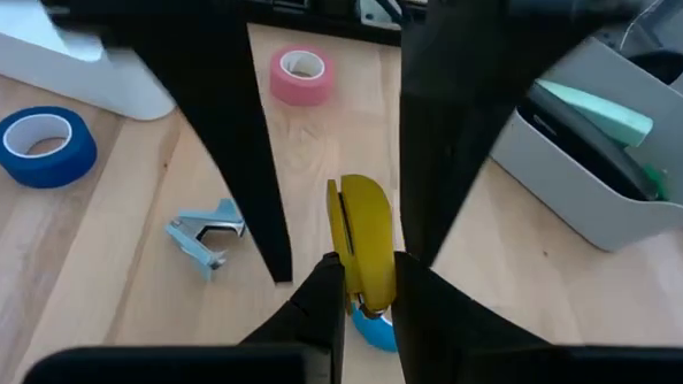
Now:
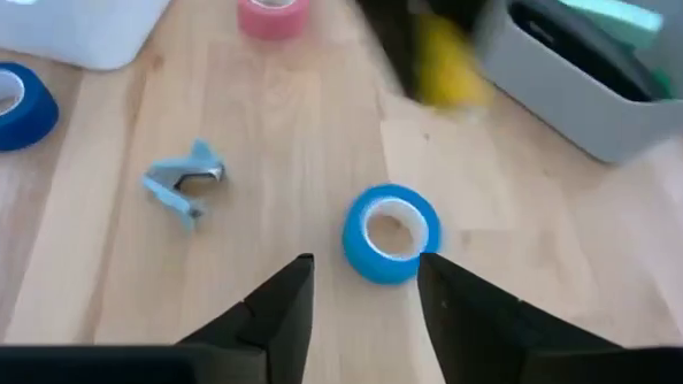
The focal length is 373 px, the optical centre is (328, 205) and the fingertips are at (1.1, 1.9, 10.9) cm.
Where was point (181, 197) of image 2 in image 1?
[201, 247]
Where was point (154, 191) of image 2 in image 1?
[177, 239]
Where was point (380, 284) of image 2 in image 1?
[383, 349]
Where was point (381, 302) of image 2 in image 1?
[382, 367]
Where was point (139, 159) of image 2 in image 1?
[165, 207]
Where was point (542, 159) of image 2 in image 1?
[541, 240]
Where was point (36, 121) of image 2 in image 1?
[76, 163]
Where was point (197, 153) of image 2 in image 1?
[221, 208]
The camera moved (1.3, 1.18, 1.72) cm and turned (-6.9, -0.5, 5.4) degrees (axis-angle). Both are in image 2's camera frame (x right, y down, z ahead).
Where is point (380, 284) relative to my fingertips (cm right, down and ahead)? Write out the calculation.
In image 1: (383, 349)
Lens distortion: small
Corrected for the turn = (383, 349) rotated by (6.9, 0.5, -5.4) degrees = (395, 294)
Shift in x = 395 - 380 = 15 px
Pixels from centre = 395 - 328 = 67 px
Depth = (focal length * move right - pixels from centre * move ahead) / shift = (373 * 1.3 - 67 * 1.72) / 15 = (484.9 - 115.24) / 15 = 369.66 / 15 = 24.6 cm
Right of the camera = (x - centre x) * depth / focal length = (380 - 328) * 24.6 / 373 = 3.4 cm
Down from the camera = (y - centre y) * depth / focal length = (284 - 205) * 24.6 / 373 = 5.2 cm
From the fingertips = (right, down, depth) - fingertips = (3.4, 5.2, 24.6) - (1.1, 1.9, 10.9) = (2.3, 3.3, 13.7) cm
Between the fingers? no
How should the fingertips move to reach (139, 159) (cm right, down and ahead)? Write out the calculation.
In image 1: (165, 207)
Lens distortion: small
Corrected for the turn = (165, 207) rotated by (6.9, 0.5, -5.4) degrees = (167, 177)
Shift in x = 167 - 139 = 28 px
Pixels from centre = 167 - 328 = -161 px
Depth = (focal length * move right - pixels from centre * move ahead) / shift = (373 * 1.3 - (-161) * 1.72) / 28 = (484.9 - (-276.92)) / 28 = 761.82 / 28 = 27.2 cm
Right of the camera = (x - centre x) * depth / focal length = (139 - 328) * 27.2 / 373 = -13.8 cm
Down from the camera = (y - centre y) * depth / focal length = (159 - 205) * 27.2 / 373 = -3.4 cm
From the fingertips = (right, down, depth) - fingertips = (-13.8, -3.4, 27.2) - (1.1, 1.9, 10.9) = (-14.9, -5.3, 16.3) cm
Between the fingers? no
